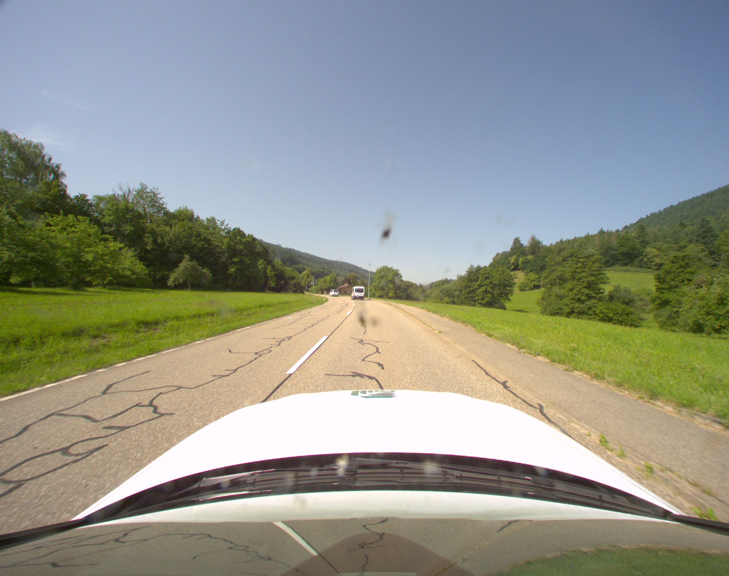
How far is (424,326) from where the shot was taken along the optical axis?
11025mm

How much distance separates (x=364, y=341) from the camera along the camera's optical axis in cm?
788

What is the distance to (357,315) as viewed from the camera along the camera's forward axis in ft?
54.5

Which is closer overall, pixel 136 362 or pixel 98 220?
pixel 136 362

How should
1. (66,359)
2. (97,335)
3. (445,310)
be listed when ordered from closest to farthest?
(66,359) < (97,335) < (445,310)

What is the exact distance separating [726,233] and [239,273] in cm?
8785

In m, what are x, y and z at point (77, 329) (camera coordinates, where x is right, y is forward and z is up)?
(-7.58, 7.08, -1.11)

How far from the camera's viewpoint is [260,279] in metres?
67.8

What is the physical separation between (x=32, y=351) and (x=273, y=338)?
4.97 m

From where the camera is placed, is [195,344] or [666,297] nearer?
[195,344]

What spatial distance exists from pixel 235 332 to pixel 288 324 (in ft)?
8.13

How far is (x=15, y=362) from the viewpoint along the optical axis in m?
5.17

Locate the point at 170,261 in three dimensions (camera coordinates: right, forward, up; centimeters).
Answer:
(-4491, 6137, 559)

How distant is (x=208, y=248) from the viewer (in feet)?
197

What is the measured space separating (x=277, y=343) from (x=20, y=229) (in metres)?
26.7

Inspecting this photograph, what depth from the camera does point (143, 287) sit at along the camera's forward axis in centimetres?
4400

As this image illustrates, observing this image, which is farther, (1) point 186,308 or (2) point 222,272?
(2) point 222,272

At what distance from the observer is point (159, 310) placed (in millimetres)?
11008

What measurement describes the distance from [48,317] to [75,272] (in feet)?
95.6

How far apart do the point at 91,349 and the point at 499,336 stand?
35.0 feet

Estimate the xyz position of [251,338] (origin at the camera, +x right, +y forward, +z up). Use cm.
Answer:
(-372, 860, -163)

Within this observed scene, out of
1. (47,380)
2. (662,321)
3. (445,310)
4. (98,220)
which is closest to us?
(47,380)

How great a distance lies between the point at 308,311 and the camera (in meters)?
19.7
